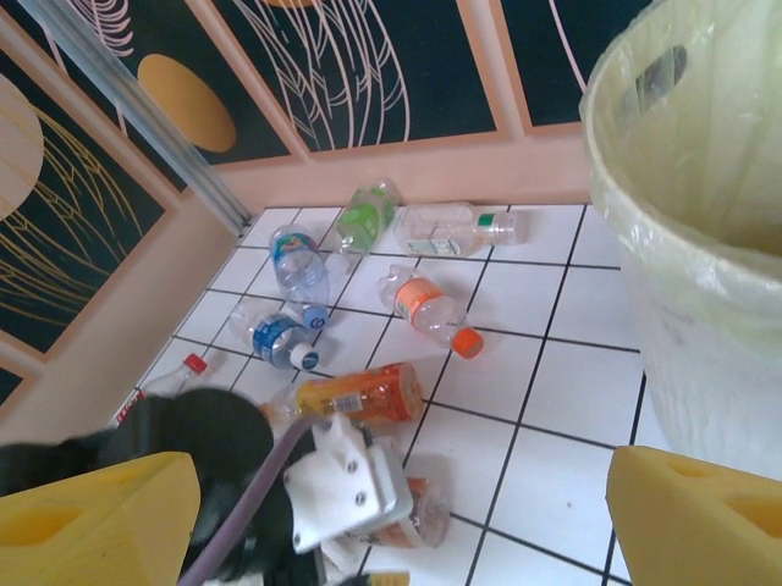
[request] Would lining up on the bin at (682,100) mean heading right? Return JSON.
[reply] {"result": true}
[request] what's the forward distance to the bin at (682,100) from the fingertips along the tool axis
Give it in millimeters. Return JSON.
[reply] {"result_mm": 248}
